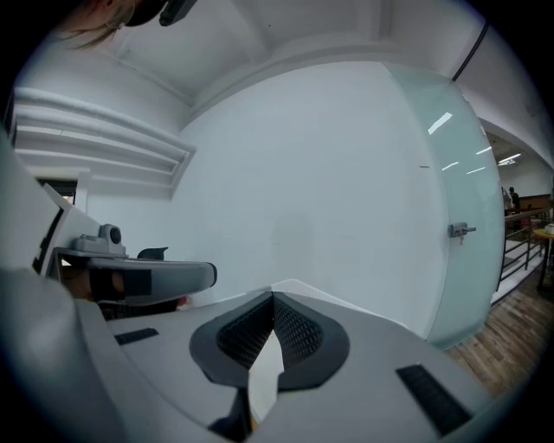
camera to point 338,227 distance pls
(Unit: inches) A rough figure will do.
Roughly 29 inches.
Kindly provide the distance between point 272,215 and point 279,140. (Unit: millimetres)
Just about 541 millimetres.
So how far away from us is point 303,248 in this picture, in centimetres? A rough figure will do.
81 centimetres.
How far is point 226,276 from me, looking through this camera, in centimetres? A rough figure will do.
Point 226,276 sits about 103 centimetres away.
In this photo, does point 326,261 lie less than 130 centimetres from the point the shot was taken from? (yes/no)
yes
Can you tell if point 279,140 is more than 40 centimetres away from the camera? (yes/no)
yes
